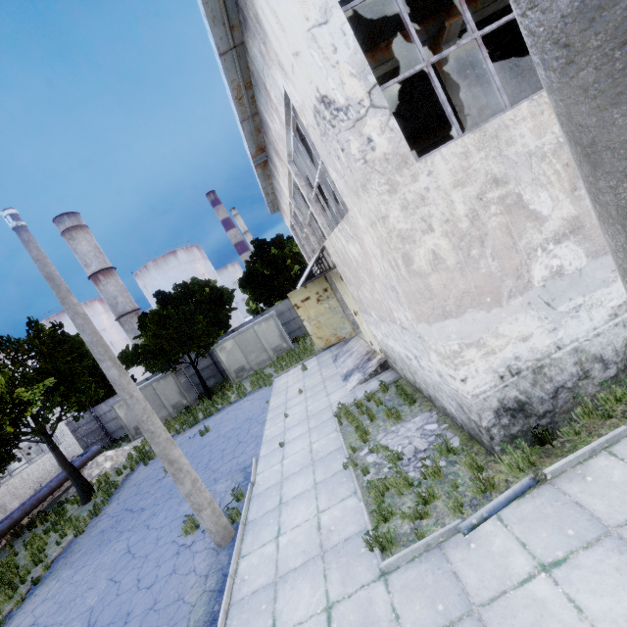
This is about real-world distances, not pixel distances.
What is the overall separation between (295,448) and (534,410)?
6968 mm

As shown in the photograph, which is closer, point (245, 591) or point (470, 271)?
point (470, 271)

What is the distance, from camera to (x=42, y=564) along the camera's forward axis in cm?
1202

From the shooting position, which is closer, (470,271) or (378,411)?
(470,271)

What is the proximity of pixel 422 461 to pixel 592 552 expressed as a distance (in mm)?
2638

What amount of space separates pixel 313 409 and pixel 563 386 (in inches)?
332

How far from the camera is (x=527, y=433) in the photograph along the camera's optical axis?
18.4 feet

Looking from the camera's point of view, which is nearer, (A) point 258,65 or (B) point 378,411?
(A) point 258,65

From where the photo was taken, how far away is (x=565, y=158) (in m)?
5.19

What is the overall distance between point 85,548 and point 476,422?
46.6 ft

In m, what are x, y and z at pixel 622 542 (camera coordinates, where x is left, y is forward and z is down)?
(-3.76, 3.81, 2.78)

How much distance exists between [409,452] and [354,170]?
595 centimetres

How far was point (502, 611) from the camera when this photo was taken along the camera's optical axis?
3.79 metres

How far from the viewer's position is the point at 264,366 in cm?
2472

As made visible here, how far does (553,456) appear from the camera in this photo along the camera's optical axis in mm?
5305

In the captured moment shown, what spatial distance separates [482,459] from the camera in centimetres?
598

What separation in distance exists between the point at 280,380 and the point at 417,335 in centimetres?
1349

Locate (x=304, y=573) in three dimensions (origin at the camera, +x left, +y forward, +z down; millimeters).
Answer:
(169, 5703, 4732)

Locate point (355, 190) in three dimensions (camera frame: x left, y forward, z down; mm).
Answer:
(-707, 5324, -2088)

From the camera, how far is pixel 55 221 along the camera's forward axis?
6812 centimetres

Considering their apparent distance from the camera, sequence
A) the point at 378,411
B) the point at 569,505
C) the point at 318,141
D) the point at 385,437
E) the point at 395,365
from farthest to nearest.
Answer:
the point at 395,365 → the point at 378,411 → the point at 385,437 → the point at 318,141 → the point at 569,505

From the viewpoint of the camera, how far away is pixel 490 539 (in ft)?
15.1

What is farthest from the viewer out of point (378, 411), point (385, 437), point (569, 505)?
point (378, 411)
